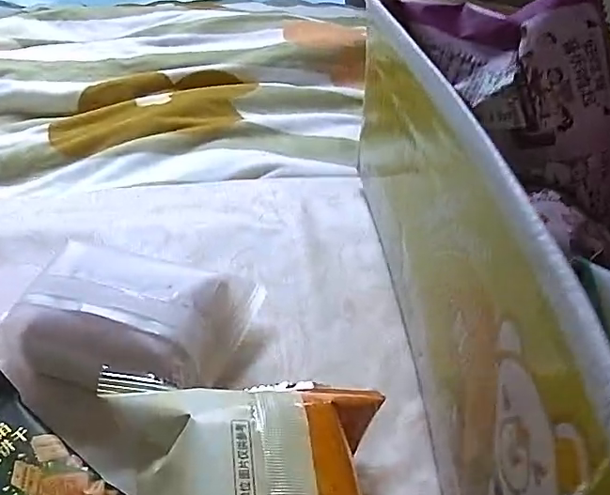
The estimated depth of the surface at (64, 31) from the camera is 88.4 centimetres.
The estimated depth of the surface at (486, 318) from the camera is 16.5 centimetres.
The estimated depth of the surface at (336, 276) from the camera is 28.1 centimetres.
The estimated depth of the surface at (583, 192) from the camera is 26.3 centimetres.
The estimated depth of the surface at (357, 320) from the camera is 26.0 centimetres.
